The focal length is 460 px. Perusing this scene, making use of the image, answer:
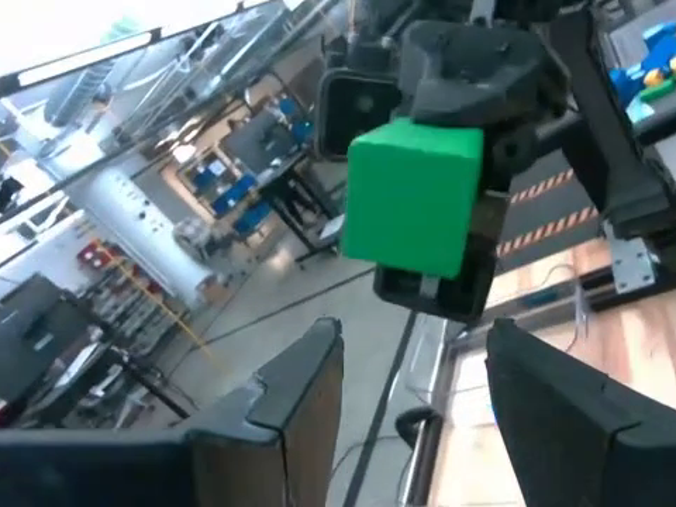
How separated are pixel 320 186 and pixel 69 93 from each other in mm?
2552

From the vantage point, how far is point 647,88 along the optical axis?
2.797 feet

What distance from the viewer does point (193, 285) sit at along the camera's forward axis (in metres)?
5.59

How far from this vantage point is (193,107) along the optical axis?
215.51 inches

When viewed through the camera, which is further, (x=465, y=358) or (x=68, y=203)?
(x=68, y=203)

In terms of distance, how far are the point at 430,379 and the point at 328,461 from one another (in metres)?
0.69

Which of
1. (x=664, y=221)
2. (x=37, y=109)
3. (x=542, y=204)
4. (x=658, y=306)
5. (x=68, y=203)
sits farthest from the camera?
(x=68, y=203)

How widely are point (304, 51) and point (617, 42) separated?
4820 mm

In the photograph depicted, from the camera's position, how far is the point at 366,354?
9.017ft

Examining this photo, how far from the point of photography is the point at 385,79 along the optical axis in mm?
237

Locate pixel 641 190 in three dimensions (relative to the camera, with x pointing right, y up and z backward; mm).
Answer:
(359, 74, -510)

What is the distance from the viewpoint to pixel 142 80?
208.61 inches

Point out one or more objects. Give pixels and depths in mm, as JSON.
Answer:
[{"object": "green block", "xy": [411, 197], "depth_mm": 101}]

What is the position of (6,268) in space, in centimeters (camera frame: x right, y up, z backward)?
(-321.4, -14.5, -466.6)

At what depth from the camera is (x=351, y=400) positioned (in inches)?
97.34

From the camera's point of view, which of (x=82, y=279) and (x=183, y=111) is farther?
(x=183, y=111)

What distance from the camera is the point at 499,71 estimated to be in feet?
0.58

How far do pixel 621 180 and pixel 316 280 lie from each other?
3.94 m
